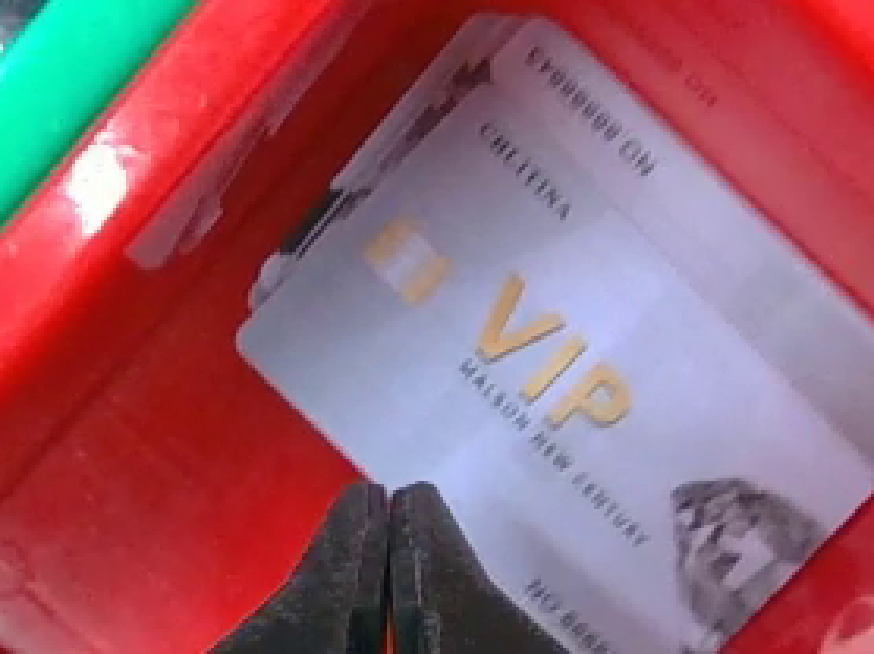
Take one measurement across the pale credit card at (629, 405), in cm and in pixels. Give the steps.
Real size: about 9.0 cm
Edge pixels: (359, 155), (799, 563)
Size in the image = sqrt((799 - 359)^2 + (563 - 155)^2) = 600 px
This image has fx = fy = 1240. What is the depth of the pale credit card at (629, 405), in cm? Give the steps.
Distance from the camera = focal length * real size / size in the image = 1240 * 9.0 / 600 = 18.6 cm
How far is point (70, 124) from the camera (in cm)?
11.9
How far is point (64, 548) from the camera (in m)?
0.193
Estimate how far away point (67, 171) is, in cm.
11.7
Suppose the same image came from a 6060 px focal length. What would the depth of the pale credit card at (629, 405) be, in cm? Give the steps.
Distance from the camera = focal length * real size / size in the image = 6060 * 9.0 / 600 = 90.9 cm
